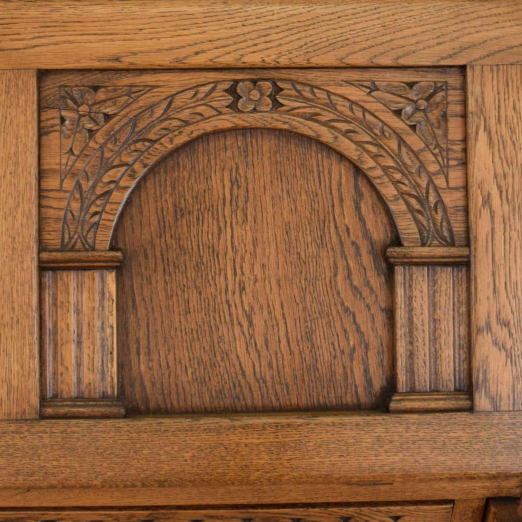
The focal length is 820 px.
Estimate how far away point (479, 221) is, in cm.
60.7
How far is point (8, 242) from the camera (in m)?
0.600
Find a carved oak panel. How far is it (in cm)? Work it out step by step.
Position in the image: (256, 337)
Endpoints: (40, 234), (466, 244)
Span in pixels = √((466 - 40)² + (244 - 234)²) = 426 px
Physical span ≈ 32.0 cm
Distance = focal length · physical span / span in pixels = 820 · 32.0 / 426 = 61.6 cm
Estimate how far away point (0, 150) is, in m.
0.602
